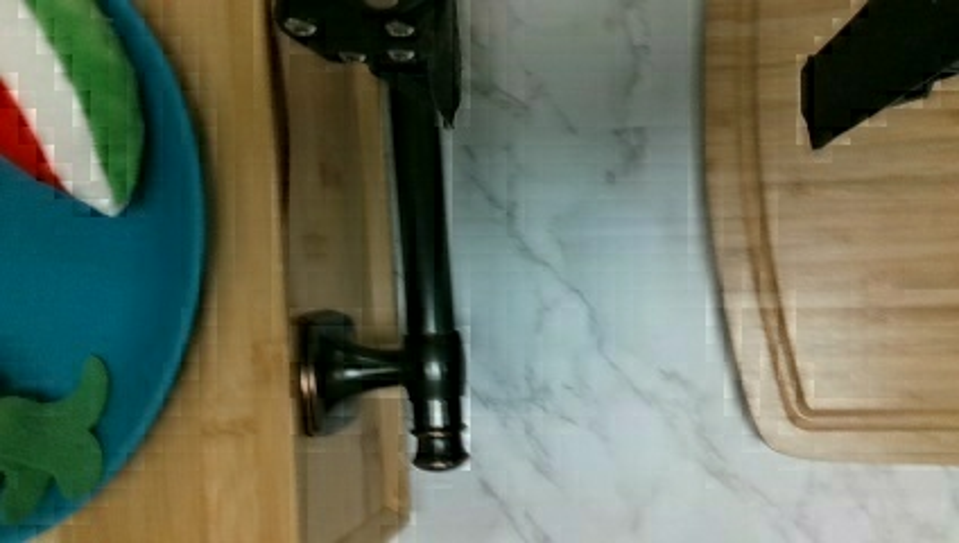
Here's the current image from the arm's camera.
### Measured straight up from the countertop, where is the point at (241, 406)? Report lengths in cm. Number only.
13.2

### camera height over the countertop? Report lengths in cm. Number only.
37.0

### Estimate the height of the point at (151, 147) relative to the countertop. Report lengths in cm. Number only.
14.5

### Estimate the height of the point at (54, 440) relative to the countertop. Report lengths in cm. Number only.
15.4

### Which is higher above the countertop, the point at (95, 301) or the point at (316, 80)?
point at (95, 301)

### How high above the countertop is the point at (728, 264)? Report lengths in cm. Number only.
1.5

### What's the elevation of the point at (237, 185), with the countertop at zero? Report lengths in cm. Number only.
13.1

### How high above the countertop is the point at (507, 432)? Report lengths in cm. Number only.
0.0

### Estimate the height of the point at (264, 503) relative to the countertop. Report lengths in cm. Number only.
13.1

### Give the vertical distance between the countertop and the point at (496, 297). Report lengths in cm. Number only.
0.0

